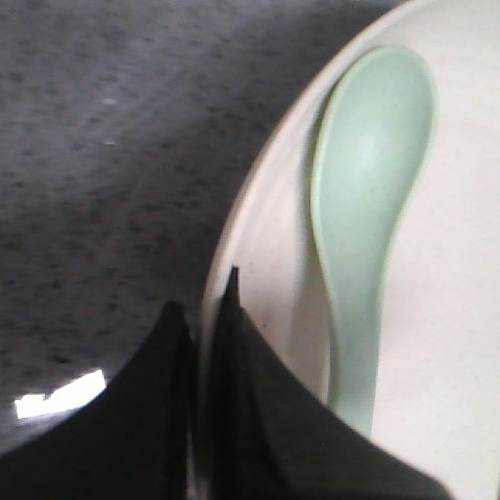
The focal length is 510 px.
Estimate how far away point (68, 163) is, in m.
0.172
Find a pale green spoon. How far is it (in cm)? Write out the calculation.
Position in the image: (377, 124)
Edge pixels: (330, 352), (393, 46)
Span in the image = sqrt((393 - 330)**2 + (352 - 46)**2) = 312 px
Actual span ~ 9.6 cm
Depth = focal length * actual span / span in the image = 510 * 9.6 / 312 = 15.7 cm
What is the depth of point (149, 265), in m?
0.180
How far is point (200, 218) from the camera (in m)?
0.188
